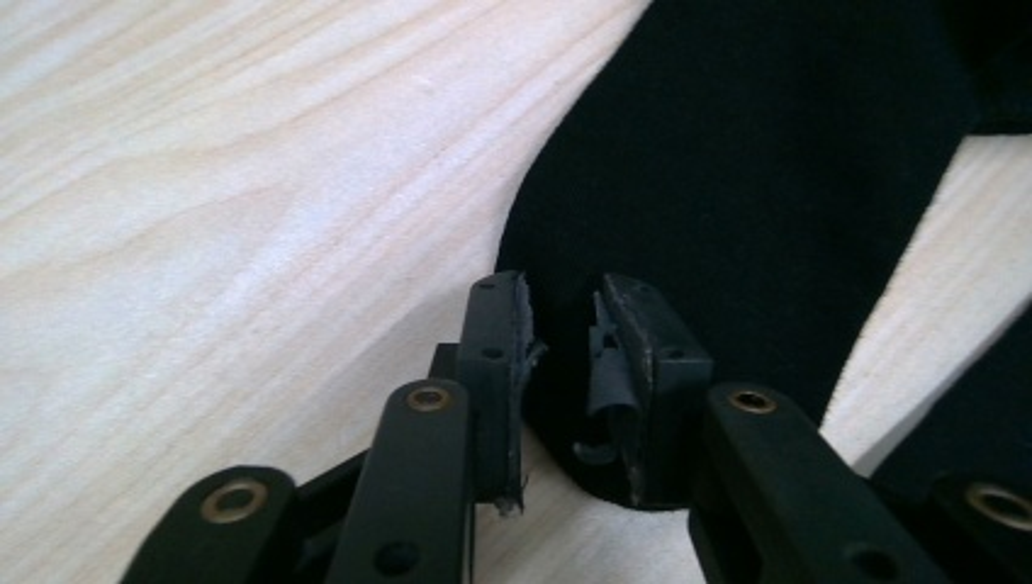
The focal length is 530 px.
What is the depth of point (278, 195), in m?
0.116
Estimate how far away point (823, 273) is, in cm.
11.1
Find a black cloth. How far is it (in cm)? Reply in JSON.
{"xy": [733, 178], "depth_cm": 11.6}
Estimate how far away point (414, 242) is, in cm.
11.7
